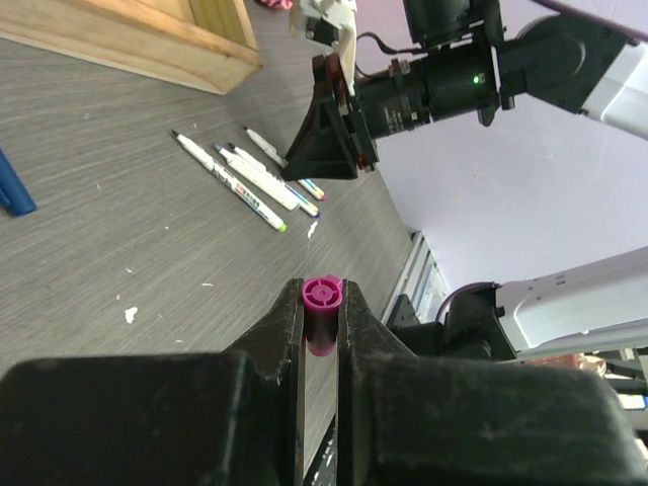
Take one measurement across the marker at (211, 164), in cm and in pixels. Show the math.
Actual size ≈ 13.3 cm
Edges: (172, 130), (285, 229)
Size in the image = √((285 - 172)² + (229 - 130)²) = 150 px
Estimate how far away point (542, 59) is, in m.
0.291
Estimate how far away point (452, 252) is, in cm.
76.1
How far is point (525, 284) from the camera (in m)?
0.433
